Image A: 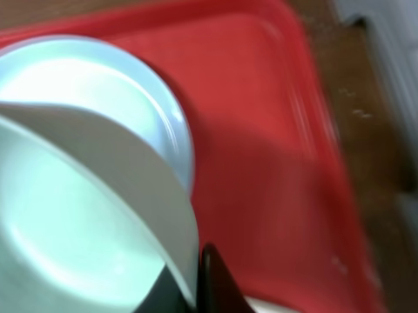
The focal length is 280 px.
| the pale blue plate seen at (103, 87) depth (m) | 0.218 |
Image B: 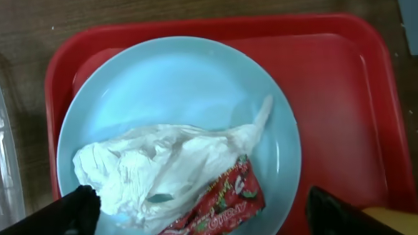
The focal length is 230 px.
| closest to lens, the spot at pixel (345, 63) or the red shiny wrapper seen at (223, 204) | red shiny wrapper seen at (223, 204) |
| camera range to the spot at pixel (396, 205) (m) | 0.218 |
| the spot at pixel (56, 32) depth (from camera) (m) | 0.191 |
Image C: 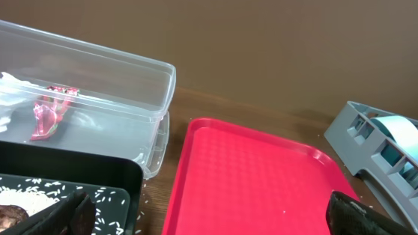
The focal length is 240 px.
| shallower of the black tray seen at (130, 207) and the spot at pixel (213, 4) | black tray seen at (130, 207) |
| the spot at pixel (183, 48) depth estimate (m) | 0.574 |
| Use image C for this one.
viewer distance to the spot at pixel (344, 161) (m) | 0.520 |
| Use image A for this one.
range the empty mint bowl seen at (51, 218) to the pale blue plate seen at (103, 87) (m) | 0.127 |
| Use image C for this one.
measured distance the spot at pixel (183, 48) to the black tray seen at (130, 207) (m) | 0.399 |
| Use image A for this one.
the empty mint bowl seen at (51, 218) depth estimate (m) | 0.121 |
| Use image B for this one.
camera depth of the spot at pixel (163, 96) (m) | 0.192 |
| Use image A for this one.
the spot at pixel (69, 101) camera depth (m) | 0.215 |
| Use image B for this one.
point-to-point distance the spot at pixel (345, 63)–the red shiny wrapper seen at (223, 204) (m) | 0.180 |
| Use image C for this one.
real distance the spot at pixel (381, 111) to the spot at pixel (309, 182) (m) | 0.327 |
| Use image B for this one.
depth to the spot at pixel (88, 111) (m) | 0.179 |
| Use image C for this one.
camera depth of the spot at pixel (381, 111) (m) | 0.589 |
